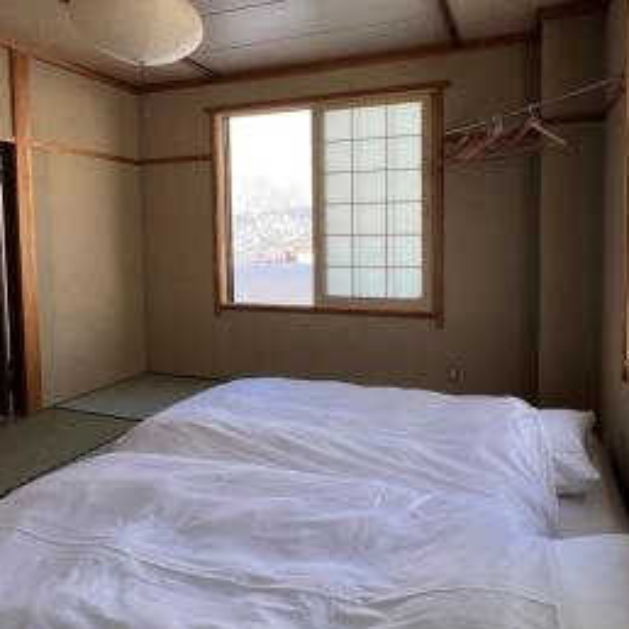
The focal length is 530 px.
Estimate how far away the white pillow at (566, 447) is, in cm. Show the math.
Edge pixels: (565, 408), (584, 495)
True size ≈ 30.6 cm
Size in pixels = sqrt((584 - 565)^2 + (495 - 408)^2) = 89 px
Distance = focal length * true size / size in pixels = 530 * 30.6 / 89 = 182.2 cm
